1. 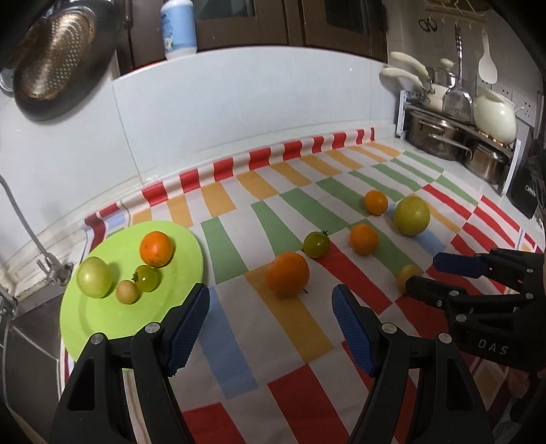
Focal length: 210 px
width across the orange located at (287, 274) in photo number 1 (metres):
0.041
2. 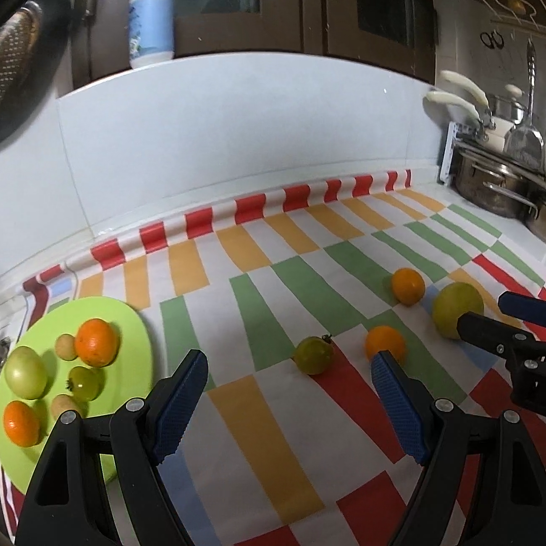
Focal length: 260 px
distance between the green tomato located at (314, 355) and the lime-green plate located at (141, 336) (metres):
0.142
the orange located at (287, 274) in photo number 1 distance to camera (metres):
0.173
